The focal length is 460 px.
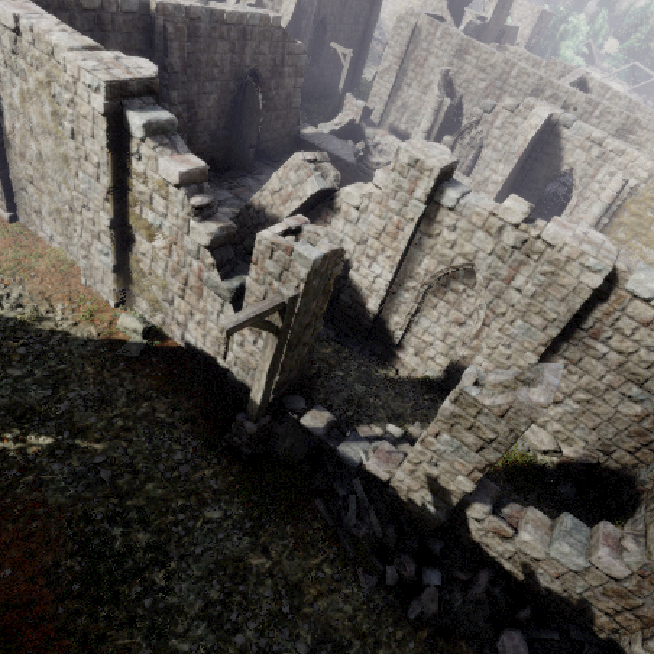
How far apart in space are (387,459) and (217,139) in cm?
1536

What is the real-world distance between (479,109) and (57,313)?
2143 cm

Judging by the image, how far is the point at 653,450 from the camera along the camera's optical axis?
1152 cm

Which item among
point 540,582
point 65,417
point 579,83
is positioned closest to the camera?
point 540,582

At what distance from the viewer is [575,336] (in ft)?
37.5

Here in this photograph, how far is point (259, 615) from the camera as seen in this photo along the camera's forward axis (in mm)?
8415

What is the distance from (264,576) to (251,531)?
925mm

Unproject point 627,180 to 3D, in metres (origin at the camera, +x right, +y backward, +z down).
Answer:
(14.06, -20.60, -6.85)

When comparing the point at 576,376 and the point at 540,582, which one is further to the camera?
the point at 576,376

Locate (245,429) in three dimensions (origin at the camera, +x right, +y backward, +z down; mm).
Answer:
(-1705, -10086, 2197)

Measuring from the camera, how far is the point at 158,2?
14.3 meters

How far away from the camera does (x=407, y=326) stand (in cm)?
1453

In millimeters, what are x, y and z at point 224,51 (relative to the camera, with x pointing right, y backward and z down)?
(-3634, -17478, -10068)

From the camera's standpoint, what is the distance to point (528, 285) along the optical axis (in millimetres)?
11195

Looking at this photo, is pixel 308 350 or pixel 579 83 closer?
pixel 308 350

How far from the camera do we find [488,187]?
21.7 m

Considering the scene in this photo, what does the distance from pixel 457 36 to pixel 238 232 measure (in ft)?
63.6

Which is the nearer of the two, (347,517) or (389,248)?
(347,517)

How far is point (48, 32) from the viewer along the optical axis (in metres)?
10.4

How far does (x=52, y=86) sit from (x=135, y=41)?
504 centimetres

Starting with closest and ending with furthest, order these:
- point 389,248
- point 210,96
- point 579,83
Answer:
point 389,248
point 210,96
point 579,83

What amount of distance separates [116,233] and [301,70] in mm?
14056

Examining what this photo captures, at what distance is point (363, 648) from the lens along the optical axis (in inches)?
331
